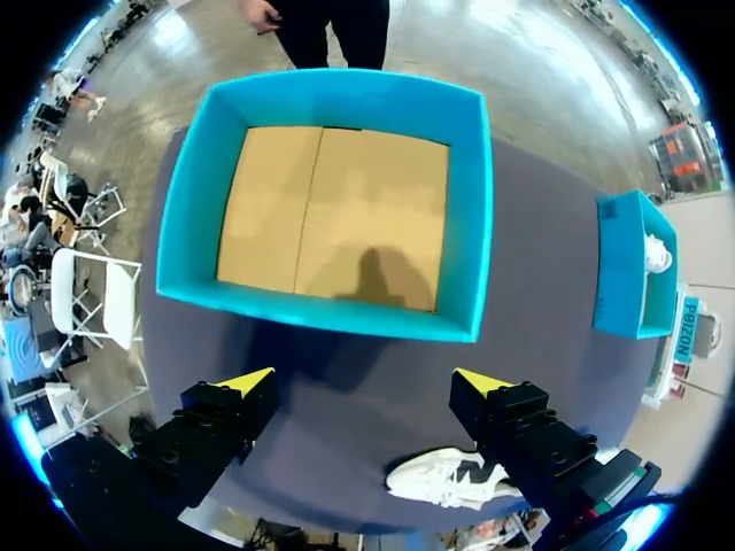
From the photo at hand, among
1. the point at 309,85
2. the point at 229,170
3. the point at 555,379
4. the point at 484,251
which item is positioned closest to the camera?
the point at 484,251

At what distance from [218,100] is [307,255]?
0.287m

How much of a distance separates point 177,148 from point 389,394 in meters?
0.642

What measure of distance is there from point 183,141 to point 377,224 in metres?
0.457

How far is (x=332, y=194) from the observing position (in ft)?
1.137

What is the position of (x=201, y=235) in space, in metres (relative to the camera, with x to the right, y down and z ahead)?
(-0.243, -0.067, 0.296)

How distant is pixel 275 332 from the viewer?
358 mm

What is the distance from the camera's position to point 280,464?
0.370m

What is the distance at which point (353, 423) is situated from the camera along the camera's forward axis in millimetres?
365

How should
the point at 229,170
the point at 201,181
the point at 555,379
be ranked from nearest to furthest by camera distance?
the point at 201,181 < the point at 229,170 < the point at 555,379

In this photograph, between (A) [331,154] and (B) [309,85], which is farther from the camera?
(A) [331,154]

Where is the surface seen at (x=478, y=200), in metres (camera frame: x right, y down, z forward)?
(0.122, -0.088, 0.233)

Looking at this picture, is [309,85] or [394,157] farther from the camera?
[394,157]

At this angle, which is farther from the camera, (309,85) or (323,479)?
(323,479)

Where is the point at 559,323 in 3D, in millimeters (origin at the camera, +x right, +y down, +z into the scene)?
(382, 83, 361)

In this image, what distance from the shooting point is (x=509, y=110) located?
103.3 cm

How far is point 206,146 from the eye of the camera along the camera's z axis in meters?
0.249

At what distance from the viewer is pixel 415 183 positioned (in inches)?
13.62

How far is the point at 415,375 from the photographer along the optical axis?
36.2 cm

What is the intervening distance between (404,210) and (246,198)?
254 mm

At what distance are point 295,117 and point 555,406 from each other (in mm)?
774

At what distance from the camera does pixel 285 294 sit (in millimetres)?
331

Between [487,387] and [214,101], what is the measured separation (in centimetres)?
42.3
